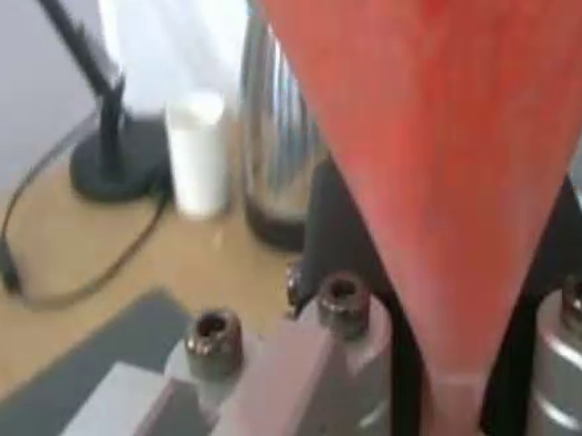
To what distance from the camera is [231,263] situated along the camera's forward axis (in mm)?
759

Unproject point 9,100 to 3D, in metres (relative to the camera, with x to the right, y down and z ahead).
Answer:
(-0.494, -0.160, 1.211)

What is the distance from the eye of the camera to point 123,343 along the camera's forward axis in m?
0.677

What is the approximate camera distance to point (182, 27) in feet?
3.271

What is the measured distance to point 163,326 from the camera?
27.33 inches

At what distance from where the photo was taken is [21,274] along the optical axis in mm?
764

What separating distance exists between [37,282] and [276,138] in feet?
0.970

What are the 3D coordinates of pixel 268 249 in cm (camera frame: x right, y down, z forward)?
(-2.4, 2.7, 76.9)

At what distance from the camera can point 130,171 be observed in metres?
0.856

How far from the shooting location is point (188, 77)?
1024mm

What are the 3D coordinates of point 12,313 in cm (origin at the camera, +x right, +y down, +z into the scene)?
(-28.6, 7.3, 72.0)

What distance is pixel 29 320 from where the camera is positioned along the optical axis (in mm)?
709

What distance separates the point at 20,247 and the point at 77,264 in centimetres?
7.8

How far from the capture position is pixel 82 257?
2.563ft
